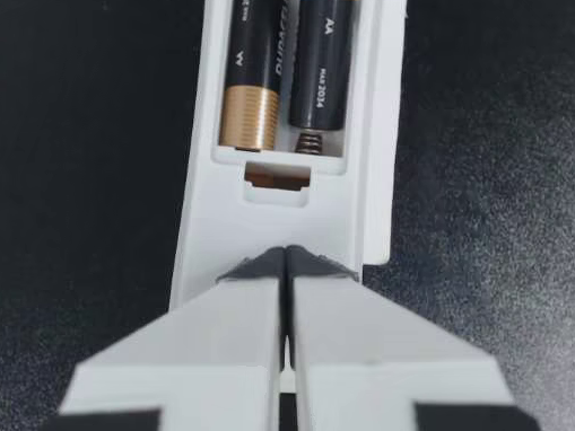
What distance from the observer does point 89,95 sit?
0.192 meters

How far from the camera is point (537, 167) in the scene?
0.191 m

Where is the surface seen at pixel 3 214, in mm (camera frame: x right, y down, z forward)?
(-74, 0, 189)

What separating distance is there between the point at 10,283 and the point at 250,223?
0.067m

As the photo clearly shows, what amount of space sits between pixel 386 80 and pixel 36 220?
98mm

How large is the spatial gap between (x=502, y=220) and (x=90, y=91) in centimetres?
11.4

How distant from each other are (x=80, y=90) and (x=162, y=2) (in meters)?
0.032

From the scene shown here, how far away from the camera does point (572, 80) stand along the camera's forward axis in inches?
7.63

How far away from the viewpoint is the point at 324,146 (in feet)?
0.590

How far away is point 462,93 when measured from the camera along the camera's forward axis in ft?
0.631

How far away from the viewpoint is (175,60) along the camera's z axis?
193 millimetres

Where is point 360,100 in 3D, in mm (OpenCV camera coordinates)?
(18, -28, 175)

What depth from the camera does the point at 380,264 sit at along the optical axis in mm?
185

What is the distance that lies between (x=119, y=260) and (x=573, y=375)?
4.80 inches

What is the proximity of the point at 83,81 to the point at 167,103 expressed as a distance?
23mm

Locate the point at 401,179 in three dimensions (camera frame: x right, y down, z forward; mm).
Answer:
(30, -9, 190)

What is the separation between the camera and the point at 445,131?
7.53 inches

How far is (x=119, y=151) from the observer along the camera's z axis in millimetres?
190
